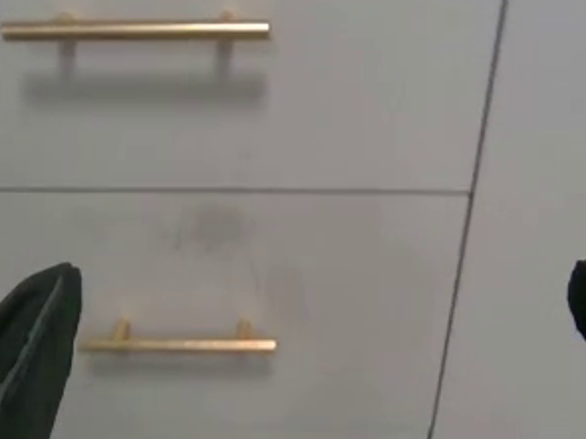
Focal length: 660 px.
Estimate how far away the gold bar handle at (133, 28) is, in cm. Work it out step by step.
True span ≈ 15.3 cm
Opposite edges: (0, 28), (269, 28)
Span in pixels = 269 - 0 = 269 px
Distance = focal length · true span / span in pixels = 660 · 15.3 / 269 = 37.5 cm
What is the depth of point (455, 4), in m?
0.377
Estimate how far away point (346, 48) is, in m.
0.393
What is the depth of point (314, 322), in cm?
53.7
